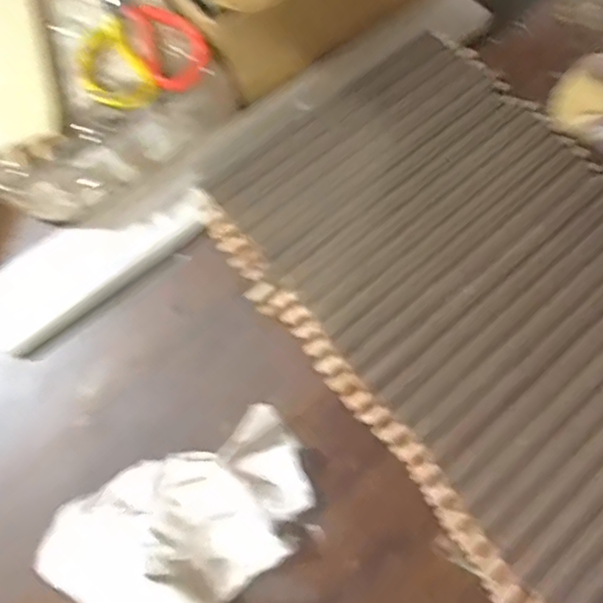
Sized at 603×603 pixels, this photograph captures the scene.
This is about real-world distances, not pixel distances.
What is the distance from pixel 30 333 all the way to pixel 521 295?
435mm

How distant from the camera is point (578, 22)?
57.5 centimetres

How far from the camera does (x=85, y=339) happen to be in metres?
0.551

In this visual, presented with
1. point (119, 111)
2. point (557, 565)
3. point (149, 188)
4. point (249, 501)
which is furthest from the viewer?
point (149, 188)

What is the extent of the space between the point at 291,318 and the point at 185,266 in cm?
12.3

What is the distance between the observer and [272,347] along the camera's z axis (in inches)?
21.31

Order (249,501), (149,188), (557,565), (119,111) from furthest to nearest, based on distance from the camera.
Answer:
(149,188) > (119,111) > (249,501) > (557,565)

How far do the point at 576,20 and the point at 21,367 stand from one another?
671 mm

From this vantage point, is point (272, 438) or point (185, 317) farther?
point (185, 317)

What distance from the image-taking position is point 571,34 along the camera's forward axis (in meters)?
0.580

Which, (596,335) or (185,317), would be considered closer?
(596,335)

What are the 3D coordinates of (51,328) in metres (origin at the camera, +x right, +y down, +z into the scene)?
(-0.218, 0.017, 0.560)

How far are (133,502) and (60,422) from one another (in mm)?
108

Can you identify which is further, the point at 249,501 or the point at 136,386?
the point at 136,386

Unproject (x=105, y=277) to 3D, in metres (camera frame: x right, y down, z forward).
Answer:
(-0.177, -0.028, 0.564)

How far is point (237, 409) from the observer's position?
525 millimetres

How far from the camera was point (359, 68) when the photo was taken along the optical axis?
1.822 feet

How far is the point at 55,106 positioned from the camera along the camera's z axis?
50.3cm

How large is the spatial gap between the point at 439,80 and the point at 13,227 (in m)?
0.442

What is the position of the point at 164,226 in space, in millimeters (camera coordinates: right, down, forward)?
(-125, -75, 557)

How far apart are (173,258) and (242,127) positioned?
0.502 ft

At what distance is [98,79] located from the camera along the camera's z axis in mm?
518

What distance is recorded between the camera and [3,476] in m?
0.537
